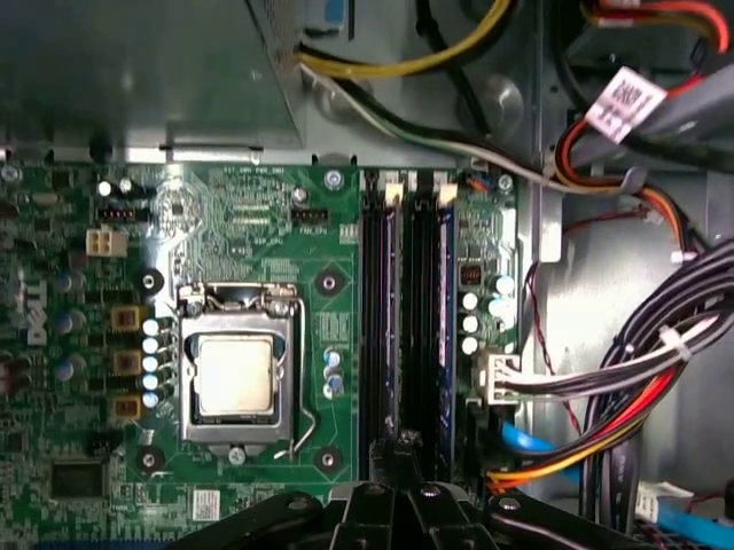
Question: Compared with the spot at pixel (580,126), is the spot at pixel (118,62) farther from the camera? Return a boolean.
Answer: False

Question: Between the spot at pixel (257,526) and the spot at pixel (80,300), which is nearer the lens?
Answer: spot at pixel (257,526)

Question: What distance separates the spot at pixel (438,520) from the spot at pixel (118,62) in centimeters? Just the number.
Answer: 13.4

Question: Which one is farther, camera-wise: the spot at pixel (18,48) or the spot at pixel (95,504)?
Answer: spot at pixel (95,504)

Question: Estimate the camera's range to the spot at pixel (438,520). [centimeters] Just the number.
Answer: 9.2

